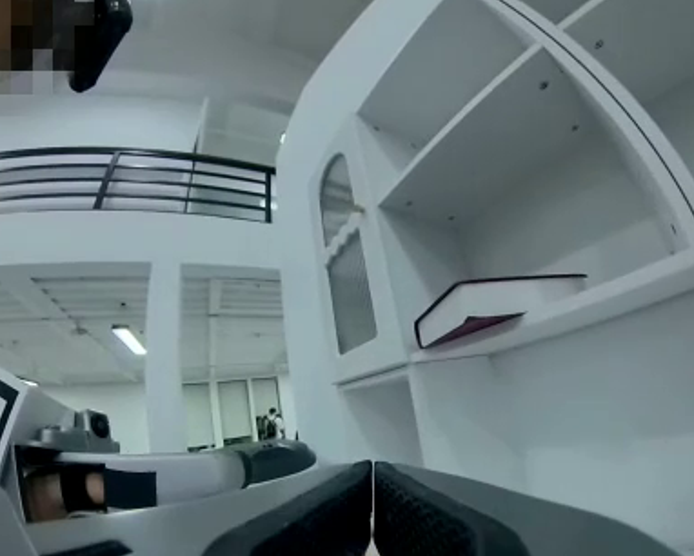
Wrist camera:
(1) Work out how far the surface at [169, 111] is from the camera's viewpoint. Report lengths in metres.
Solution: 2.87
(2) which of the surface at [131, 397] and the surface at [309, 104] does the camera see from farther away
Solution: surface at [131, 397]
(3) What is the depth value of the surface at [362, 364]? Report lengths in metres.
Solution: 0.53
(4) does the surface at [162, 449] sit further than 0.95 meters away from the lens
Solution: Yes
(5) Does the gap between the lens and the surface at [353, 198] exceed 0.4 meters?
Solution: Yes
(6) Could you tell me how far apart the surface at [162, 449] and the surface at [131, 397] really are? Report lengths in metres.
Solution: 4.63
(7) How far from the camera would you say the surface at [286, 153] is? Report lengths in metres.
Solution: 2.50
